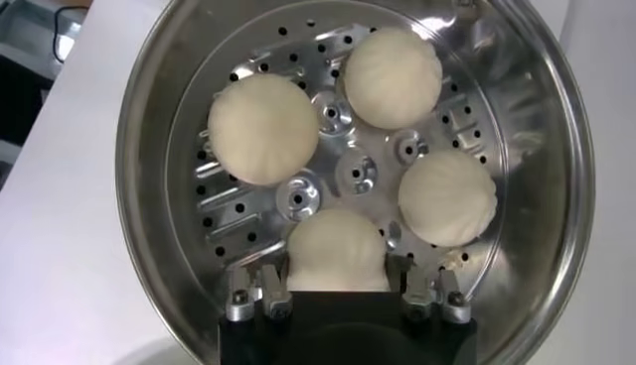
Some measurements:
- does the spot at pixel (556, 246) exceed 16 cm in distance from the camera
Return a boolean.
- True
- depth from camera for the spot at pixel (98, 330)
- Around 34.1 cm
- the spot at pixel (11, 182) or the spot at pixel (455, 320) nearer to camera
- The spot at pixel (455, 320)
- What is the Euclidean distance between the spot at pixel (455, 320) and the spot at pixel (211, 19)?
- Around 21.7 cm
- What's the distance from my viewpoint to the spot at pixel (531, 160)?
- Around 23.5 cm
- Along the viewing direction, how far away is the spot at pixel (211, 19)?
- Around 20.4 cm
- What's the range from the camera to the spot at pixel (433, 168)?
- Around 23.3 cm
